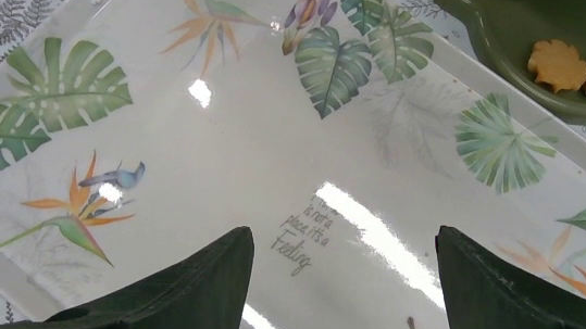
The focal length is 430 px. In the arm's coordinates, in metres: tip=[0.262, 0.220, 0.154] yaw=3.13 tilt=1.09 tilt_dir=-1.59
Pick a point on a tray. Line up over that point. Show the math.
Tray: pixel (172, 114)
Where the gripper would land: (343, 255)
Gap right in the image ≈ -0.119 m
Gap up in the image ≈ 0.096 m
Image right, in the arm's axes = (cos(yaw), sin(yaw)) = (cos(3.13), sin(3.13)) = (-1.000, 0.012)
Image up, in the arm's axes = (-sin(yaw), cos(yaw)) = (-0.012, -1.000)
Move = gap right · image right + gap up · image up = -0.119 · (-1.000, 0.012) + 0.096 · (-0.012, -1.000) = (0.118, -0.097) m
New position = tip + move = (0.262, 0.220) + (0.118, -0.097) = (0.380, 0.123) m
Distance to move = √(0.118² + (-0.097)²) = 0.153 m
Already lined up (within 0.02 m)? 0.153 ≥ 0.02, so no
